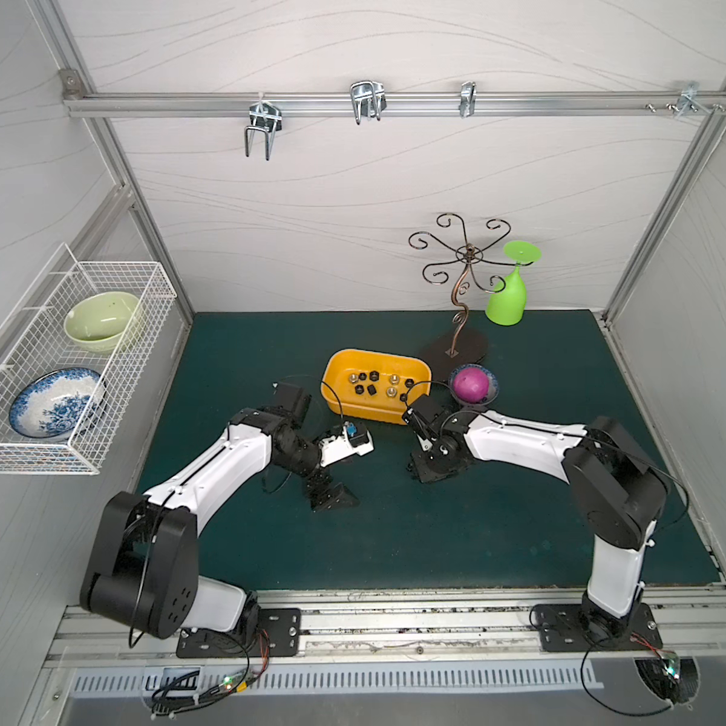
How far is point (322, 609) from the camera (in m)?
0.786
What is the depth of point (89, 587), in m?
0.436
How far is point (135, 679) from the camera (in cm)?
71.3
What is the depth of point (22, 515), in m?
0.676
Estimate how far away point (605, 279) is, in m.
1.183
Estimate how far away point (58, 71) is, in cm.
76.5
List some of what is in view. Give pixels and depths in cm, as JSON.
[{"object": "blue white patterned plate", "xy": [60, 404], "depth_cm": 65.5}, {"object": "green plastic goblet", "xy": [504, 307], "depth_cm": 95.7}, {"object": "aluminium base rail", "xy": [342, 628], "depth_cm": 76.4}, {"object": "white wire basket", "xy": [44, 395], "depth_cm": 64.4}, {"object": "brown metal cup stand", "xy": [470, 256], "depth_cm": 90.3}, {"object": "small blue patterned bowl", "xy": [472, 383], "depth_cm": 100.1}]
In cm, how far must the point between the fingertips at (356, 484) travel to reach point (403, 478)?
14.9
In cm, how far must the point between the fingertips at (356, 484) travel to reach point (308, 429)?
15.6
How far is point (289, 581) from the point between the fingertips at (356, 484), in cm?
21.1
